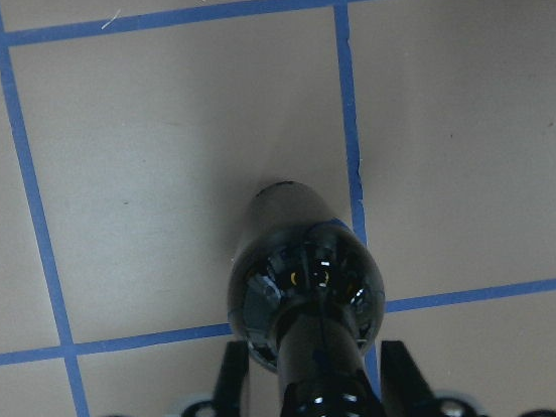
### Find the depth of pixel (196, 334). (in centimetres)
38.1cm.

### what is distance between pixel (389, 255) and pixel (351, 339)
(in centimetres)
22.2cm.

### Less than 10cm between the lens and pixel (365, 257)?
No.

